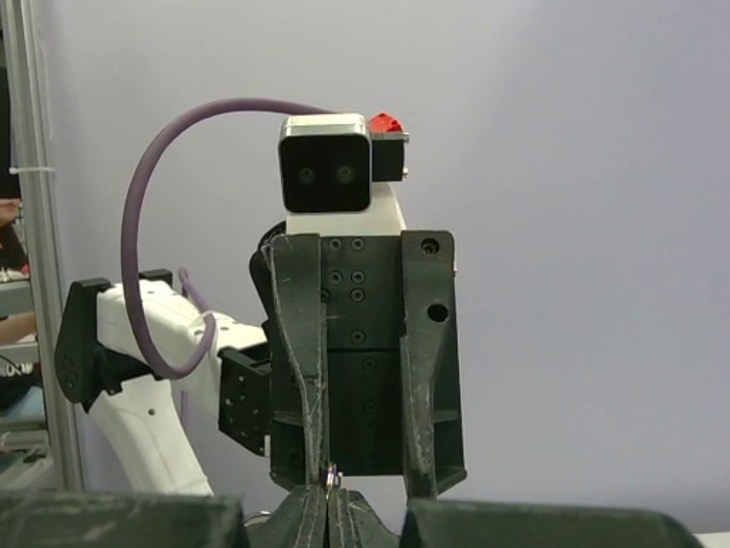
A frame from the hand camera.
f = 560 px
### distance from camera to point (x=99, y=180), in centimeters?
67.9

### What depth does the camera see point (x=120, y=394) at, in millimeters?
475

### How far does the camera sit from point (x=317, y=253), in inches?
8.8

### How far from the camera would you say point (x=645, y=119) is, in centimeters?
69.7

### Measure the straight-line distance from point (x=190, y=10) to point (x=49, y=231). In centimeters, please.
31.7

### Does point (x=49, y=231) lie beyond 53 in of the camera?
no

